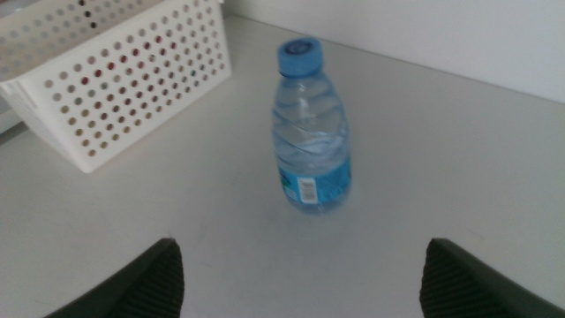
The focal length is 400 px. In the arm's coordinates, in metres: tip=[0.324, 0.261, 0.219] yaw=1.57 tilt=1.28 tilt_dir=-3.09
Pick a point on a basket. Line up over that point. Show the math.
Basket: pixel (110, 62)
Going straight down, the gripper lands: below the picture
Gap right in the picture ~ -0.201 m
Gap up in the picture ~ 0.335 m
Picture right, in the arm's axes = (cos(yaw), sin(yaw)) = (cos(1.57), sin(1.57)) = (0.001, 1.000)
Picture up, in the arm's axes = (-sin(yaw), cos(yaw)) = (-1.000, 0.001)
Move = gap right * picture right + gap up * picture up = -0.201 * (0.001, 1.000) + 0.335 * (-1.000, 0.001) = (-0.335, -0.201) m
Target = tip + move = (0.324, 0.261) + (-0.335, -0.201) = (-0.011, 0.060) m
Length of the move = sqrt((-0.335)**2 + (-0.201)**2) = 0.391 m
Lined up to begin with (within 0.02 m)? 0.391 >= 0.02, so no
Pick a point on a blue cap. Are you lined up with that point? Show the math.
Blue cap: pixel (301, 58)
Going straight down, the gripper lands: below the picture
Gap right in the picture ~ 0.006 m
Gap up in the picture ~ 0.185 m
Picture right, in the arm's axes = (cos(yaw), sin(yaw)) = (cos(1.57), sin(1.57)) = (0.001, 1.000)
Picture up, in the arm's axes = (-sin(yaw), cos(yaw)) = (-1.000, 0.001)
Move = gap right * picture right + gap up * picture up = 0.006 * (0.001, 1.000) + 0.185 * (-1.000, 0.001) = (-0.185, 0.006) m
Target = tip + move = (0.324, 0.261) + (-0.185, 0.006) = (0.139, 0.267) m
Length of the move = sqrt((-0.185)**2 + 0.006**2) = 0.185 m
Lined up (within 0.02 m)? 0.185 >= 0.02, so no
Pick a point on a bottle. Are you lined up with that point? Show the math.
Bottle: pixel (311, 127)
Going straight down, the gripper lands: below the picture
Gap right in the picture ~ 0.006 m
Gap up in the picture ~ 0.184 m
Picture right, in the arm's axes = (cos(yaw), sin(yaw)) = (cos(1.57), sin(1.57)) = (0.001, 1.000)
Picture up, in the arm's axes = (-sin(yaw), cos(yaw)) = (-1.000, 0.001)
Move = gap right * picture right + gap up * picture up = 0.006 * (0.001, 1.000) + 0.184 * (-1.000, 0.001) = (-0.184, 0.006) m
Target = tip + move = (0.324, 0.261) + (-0.184, 0.006) = (0.140, 0.267) m
Length of the move = sqrt((-0.184)**2 + 0.006**2) = 0.184 m
Lined up (within 0.02 m)? 0.184 >= 0.02, so no
